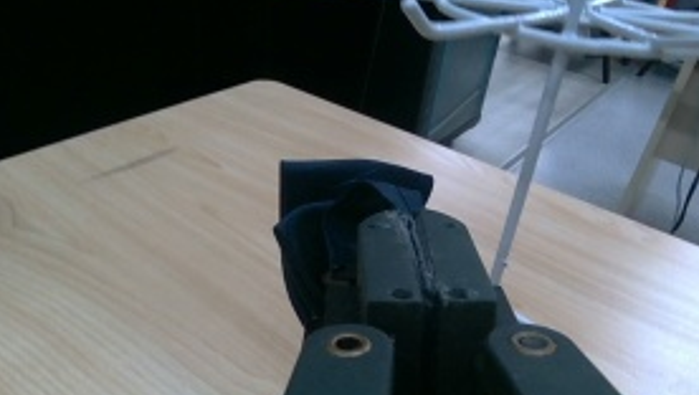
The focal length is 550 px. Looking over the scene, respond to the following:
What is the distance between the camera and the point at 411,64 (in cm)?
150.2

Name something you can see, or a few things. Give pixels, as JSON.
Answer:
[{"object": "white wire rack", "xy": [538, 16]}, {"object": "dark strap", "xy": [330, 231]}]

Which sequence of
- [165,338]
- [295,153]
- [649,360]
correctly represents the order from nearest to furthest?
[165,338] < [649,360] < [295,153]

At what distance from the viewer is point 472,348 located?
0.079 metres

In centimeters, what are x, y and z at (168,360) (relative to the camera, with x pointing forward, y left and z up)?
(29.6, 9.8, -8.9)

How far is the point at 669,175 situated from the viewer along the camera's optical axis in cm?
176.5

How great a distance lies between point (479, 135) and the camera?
7.183 ft

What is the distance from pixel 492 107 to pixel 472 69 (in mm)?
610

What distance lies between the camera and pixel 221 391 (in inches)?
11.14

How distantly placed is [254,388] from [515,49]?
3.334 meters

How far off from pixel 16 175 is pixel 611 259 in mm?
470

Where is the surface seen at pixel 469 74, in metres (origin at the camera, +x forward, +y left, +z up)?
(1.889, -0.411, 0.416)

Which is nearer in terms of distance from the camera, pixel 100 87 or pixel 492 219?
pixel 492 219

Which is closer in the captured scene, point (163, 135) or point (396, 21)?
point (163, 135)

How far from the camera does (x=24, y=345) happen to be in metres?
0.295

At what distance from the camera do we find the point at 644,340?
0.348 m

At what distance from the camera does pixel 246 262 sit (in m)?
0.374

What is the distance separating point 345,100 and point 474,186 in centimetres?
101.8
